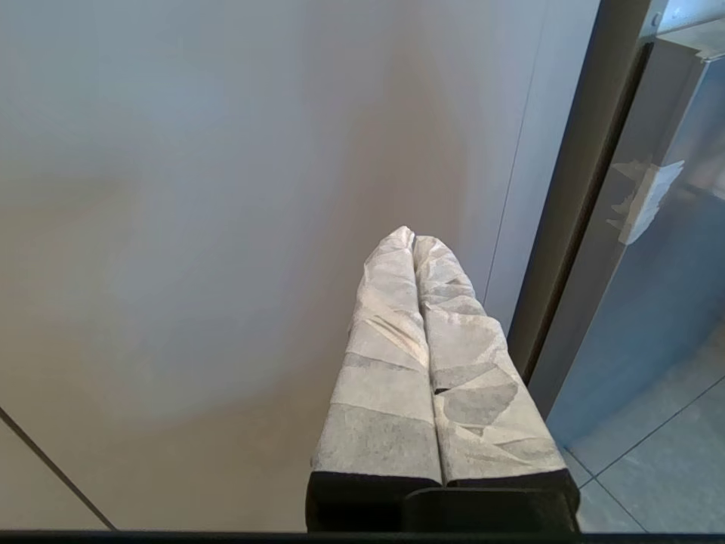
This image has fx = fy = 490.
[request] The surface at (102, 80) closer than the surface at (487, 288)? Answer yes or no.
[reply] yes
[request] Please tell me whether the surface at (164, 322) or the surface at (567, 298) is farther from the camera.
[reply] the surface at (567, 298)
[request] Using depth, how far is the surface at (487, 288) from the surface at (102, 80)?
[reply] 45.0 centimeters
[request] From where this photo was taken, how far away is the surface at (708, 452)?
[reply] 95.4 centimeters
